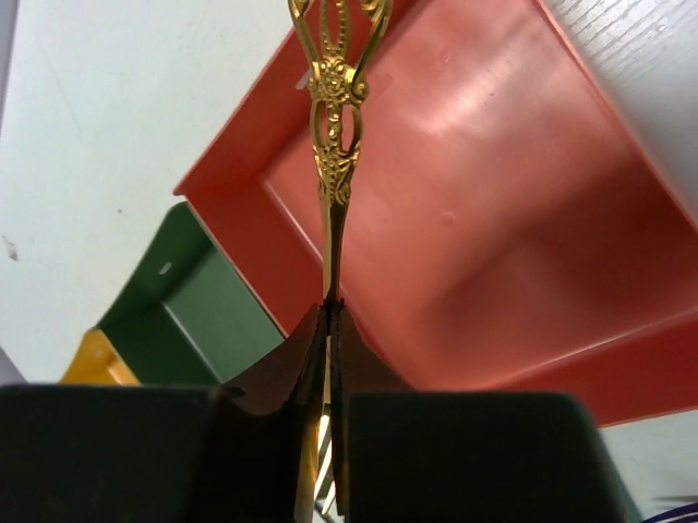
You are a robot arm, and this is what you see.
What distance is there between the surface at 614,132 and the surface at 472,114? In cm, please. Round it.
6cm
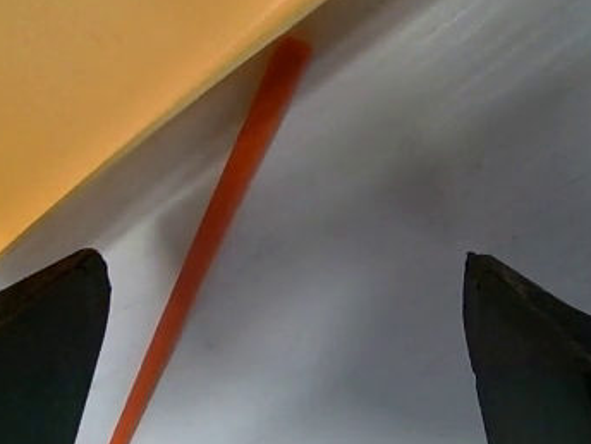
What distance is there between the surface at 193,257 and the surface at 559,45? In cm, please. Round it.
10cm
